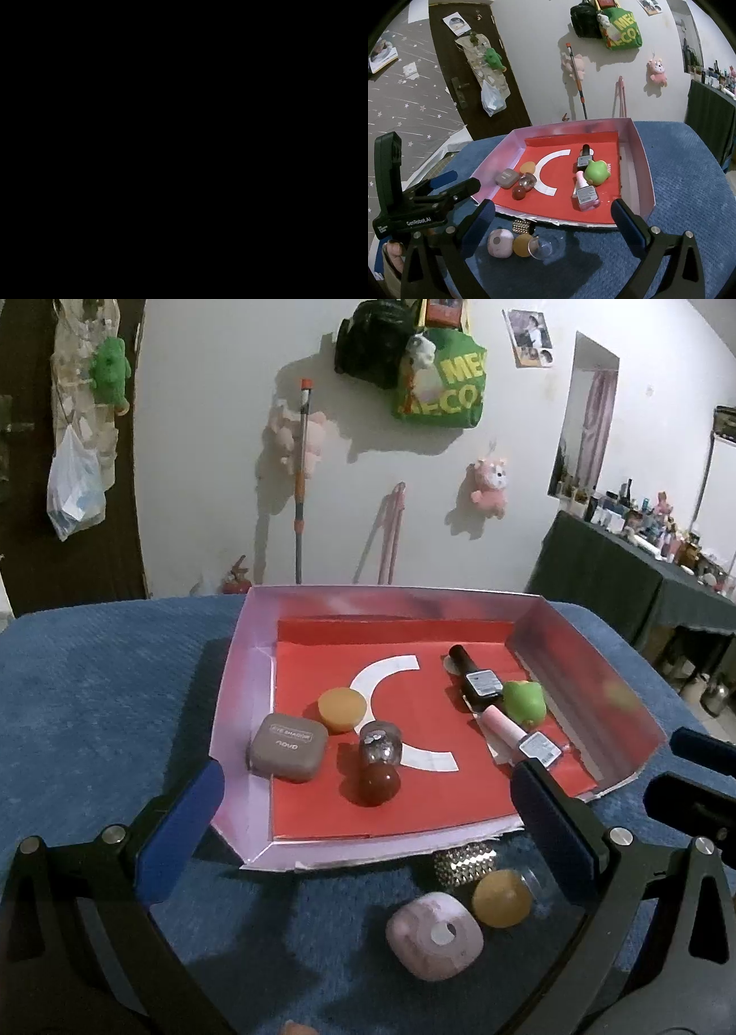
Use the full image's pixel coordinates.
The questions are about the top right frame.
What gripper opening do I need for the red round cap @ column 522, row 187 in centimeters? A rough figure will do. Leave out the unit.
3

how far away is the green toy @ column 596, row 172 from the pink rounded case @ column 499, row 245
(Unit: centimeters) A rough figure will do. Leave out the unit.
20

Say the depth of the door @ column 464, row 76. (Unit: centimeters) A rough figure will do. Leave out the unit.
78

